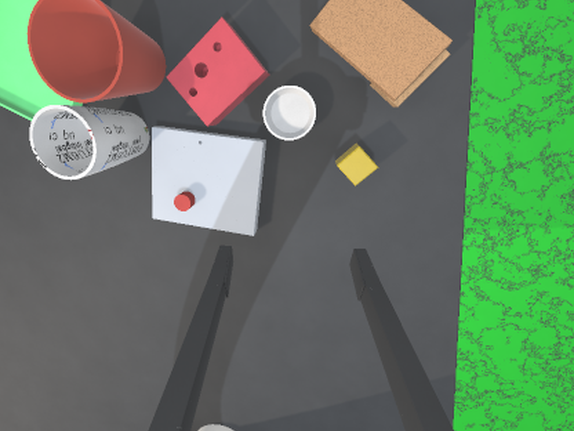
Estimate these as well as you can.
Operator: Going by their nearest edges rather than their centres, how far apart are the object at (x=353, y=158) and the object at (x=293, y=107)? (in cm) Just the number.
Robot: 4.5
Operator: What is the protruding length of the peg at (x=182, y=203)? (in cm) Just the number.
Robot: 1.4
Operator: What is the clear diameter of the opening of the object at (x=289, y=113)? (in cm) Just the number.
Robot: 5.2
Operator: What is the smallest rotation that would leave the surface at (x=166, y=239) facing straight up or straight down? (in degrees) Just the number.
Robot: 0
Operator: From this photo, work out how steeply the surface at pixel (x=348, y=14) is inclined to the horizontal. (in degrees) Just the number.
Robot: 13
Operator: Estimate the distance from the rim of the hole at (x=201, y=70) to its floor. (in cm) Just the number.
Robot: 2.2
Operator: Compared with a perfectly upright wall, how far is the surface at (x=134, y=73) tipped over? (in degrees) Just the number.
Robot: 8
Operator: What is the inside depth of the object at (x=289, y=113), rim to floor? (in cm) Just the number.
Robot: 1.2
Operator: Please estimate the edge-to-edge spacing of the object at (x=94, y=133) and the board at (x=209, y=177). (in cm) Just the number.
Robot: 1.1
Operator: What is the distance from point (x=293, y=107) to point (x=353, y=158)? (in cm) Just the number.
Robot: 8.7
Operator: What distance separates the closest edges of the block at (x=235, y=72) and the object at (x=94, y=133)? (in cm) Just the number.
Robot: 6.5
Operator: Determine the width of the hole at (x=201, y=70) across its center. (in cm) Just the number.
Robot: 1.5
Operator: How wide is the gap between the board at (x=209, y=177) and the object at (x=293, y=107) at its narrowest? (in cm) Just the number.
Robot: 1.2
